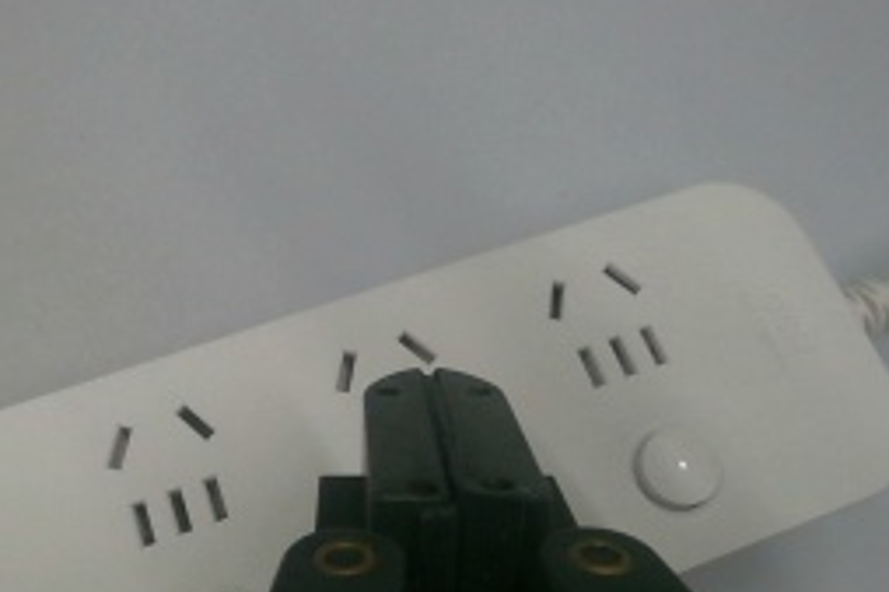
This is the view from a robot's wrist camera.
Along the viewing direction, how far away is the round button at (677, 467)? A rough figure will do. Around 0.13 metres.
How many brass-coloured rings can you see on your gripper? There are two brass-coloured rings on my gripper.
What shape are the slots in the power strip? The slots are thin, narrow rectangles.
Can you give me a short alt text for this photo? A dark robot gripper reaches over a white power strip lying on a plain grey surface.
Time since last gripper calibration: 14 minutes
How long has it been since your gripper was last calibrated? It has been 14 minutes since my gripper was last calibrated.
